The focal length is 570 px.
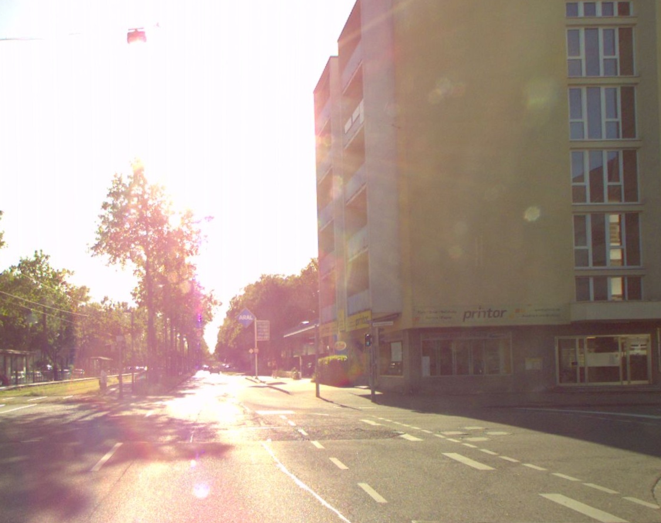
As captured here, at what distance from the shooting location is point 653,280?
30.9 meters

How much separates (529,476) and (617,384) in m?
22.9

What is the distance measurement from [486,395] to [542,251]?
7191mm

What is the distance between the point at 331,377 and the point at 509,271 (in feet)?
43.1

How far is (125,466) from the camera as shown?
24.8 feet

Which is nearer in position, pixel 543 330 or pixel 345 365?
pixel 543 330

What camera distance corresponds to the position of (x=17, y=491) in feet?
18.9

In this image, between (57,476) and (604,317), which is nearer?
(57,476)

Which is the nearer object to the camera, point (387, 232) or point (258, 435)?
point (258, 435)

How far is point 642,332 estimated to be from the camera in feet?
101

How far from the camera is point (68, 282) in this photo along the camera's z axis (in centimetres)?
5521

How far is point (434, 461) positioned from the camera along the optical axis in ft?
28.6

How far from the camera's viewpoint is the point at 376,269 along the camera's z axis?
28138mm

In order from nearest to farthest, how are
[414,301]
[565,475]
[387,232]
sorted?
1. [565,475]
2. [414,301]
3. [387,232]

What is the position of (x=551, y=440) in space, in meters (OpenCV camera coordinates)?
(3.85, 3.26, 11.18)

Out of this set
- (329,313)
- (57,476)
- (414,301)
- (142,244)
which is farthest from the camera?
(329,313)

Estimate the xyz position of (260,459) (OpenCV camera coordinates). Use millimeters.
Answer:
(-1093, 2993, 8479)

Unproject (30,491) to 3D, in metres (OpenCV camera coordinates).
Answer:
(-3.47, 2.60, 5.75)

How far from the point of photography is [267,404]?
69.4ft

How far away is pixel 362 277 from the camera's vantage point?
32080 millimetres

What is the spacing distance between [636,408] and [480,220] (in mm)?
11262

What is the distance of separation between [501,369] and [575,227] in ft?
24.3

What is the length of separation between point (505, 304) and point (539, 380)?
4.20 m
